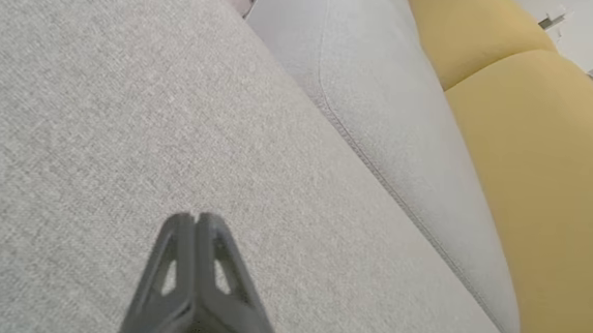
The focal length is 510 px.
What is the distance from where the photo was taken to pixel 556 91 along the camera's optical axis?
1.403 m

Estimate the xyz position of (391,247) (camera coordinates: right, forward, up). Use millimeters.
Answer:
(63, 362, -56)

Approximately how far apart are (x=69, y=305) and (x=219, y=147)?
120mm

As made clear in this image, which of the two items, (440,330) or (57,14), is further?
(440,330)

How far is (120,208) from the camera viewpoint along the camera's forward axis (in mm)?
167

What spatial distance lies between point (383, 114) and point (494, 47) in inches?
47.25

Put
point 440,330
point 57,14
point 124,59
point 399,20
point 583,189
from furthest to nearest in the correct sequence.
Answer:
point 399,20, point 583,189, point 440,330, point 124,59, point 57,14

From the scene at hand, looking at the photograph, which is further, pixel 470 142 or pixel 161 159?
pixel 470 142

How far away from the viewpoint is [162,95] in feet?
0.731

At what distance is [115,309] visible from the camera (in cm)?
14.6

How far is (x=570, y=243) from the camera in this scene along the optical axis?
3.271ft

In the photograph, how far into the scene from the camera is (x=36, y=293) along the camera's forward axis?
0.127m

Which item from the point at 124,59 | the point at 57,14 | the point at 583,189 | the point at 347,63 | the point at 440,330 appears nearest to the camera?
the point at 57,14

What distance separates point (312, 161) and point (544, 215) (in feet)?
2.928

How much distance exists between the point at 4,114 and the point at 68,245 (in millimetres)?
47

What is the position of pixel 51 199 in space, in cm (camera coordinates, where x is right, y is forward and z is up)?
(-7.6, 14.5, -1.0)

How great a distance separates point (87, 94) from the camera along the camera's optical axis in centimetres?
18.2

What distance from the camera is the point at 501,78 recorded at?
1.604m

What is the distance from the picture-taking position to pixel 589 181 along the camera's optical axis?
3.584 feet

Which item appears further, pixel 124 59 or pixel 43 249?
pixel 124 59

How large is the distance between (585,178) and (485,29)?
91.9 cm

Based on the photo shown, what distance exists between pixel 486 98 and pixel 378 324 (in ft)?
4.573

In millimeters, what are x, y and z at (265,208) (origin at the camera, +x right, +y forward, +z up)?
(-15, 245, -20)
